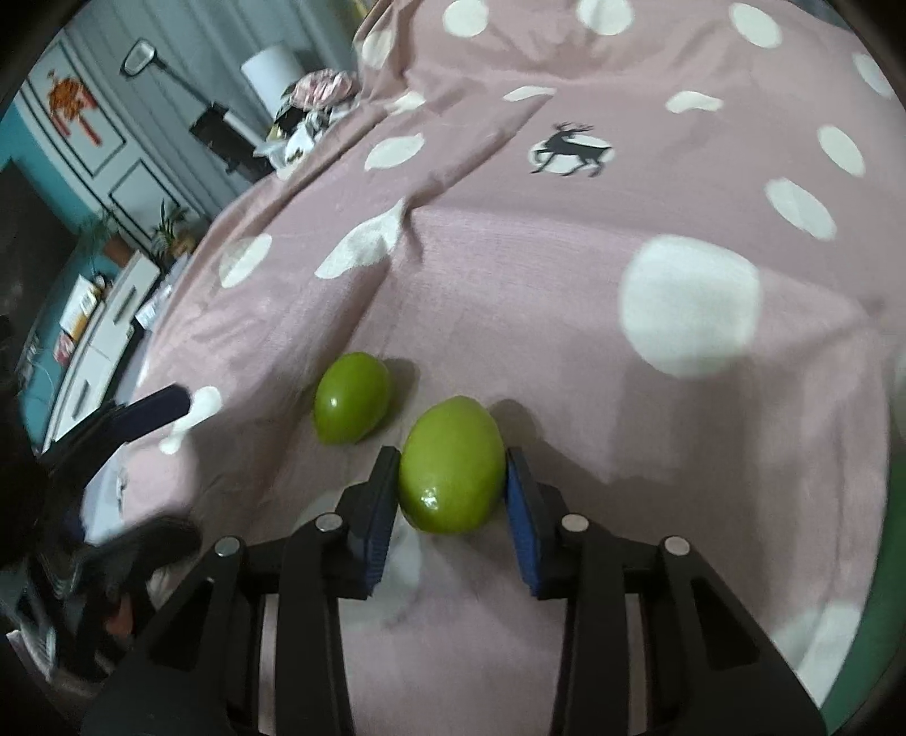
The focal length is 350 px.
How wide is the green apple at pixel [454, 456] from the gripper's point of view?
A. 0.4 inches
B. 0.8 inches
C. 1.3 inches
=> C. 1.3 inches
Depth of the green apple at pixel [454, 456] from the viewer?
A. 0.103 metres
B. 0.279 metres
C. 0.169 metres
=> A. 0.103 metres
